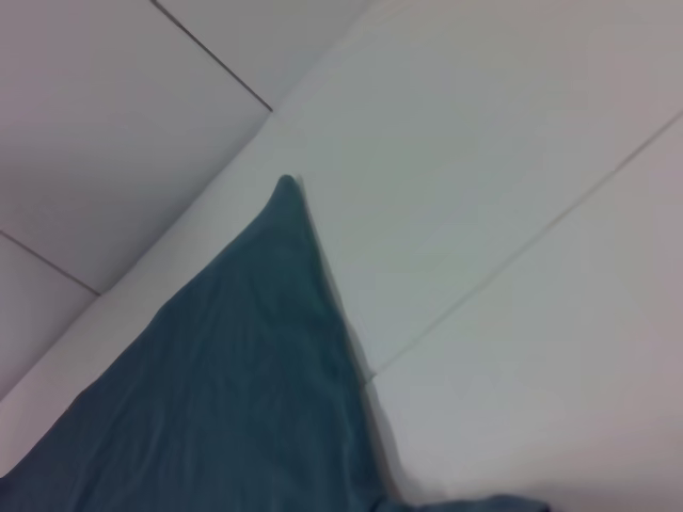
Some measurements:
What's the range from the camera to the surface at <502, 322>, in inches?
12.6 in
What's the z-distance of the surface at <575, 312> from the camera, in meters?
0.291 m
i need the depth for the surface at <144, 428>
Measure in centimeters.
56.2 cm
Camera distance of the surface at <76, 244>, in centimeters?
94.6 cm
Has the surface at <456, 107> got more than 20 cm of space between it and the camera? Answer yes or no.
Yes
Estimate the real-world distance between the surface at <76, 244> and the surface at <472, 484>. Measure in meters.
0.814 m
